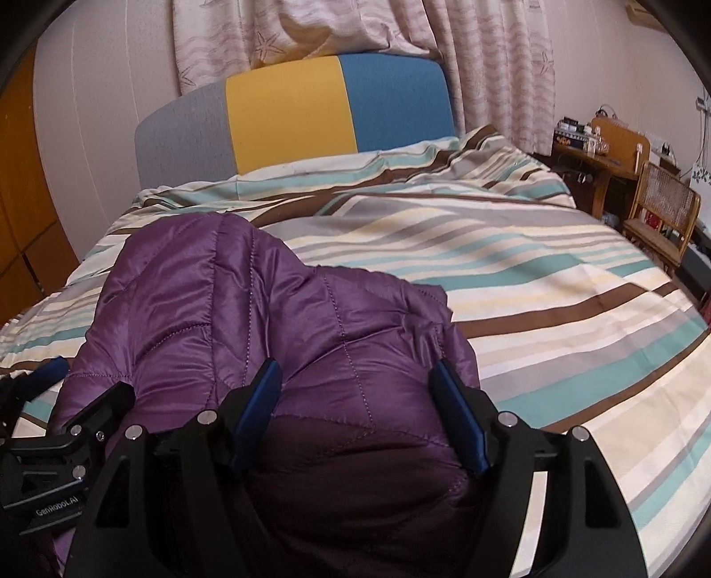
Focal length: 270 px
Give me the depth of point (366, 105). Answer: Roughly 717 mm
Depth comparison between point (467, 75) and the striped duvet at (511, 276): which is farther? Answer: Point (467, 75)
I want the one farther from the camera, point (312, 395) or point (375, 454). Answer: Point (312, 395)
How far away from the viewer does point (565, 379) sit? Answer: Roughly 131 mm
